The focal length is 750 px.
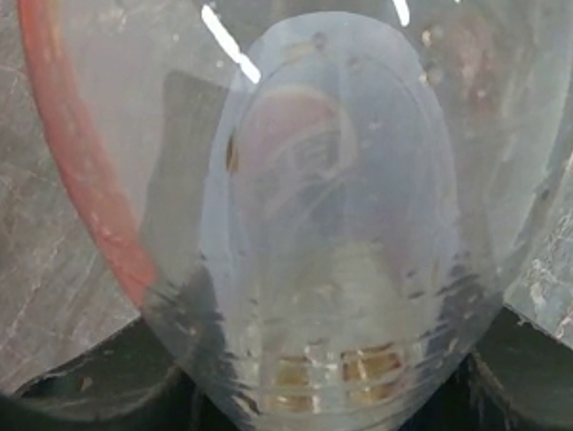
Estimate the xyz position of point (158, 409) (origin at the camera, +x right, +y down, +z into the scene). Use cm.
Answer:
(-1.2, 1.8, 7.1)

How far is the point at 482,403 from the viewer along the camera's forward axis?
0.265 ft

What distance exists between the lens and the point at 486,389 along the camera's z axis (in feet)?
0.261

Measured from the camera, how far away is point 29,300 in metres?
0.374

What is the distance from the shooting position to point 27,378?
0.375 m

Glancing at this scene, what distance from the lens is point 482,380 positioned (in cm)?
8.2

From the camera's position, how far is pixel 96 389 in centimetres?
7.9

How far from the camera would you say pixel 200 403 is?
0.276 ft

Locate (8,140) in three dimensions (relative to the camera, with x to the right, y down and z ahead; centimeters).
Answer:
(-13.6, -3.7, 37.5)

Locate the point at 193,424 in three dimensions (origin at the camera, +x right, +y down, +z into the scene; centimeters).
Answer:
(-0.9, 2.1, 7.9)

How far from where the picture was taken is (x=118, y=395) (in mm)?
76

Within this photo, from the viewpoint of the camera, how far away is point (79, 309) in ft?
1.200
